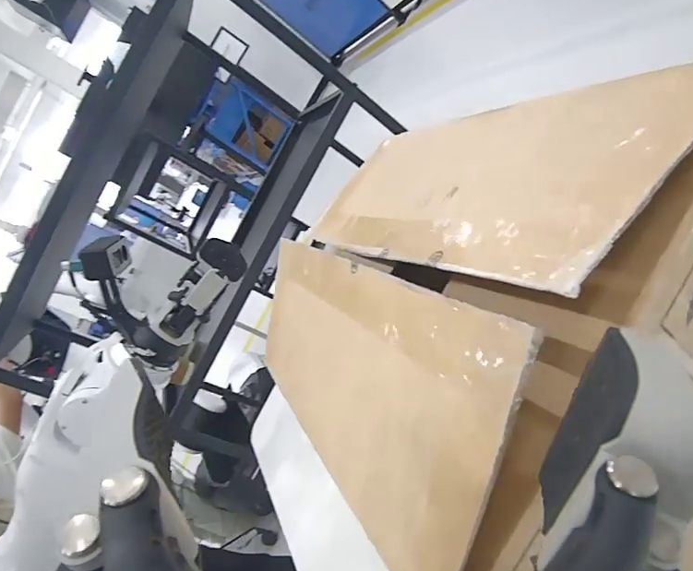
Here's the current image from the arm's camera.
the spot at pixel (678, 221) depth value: 13.9cm
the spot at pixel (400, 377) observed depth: 19.5cm
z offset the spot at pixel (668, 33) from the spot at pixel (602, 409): 115.9cm
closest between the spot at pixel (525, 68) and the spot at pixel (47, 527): the spot at pixel (47, 527)
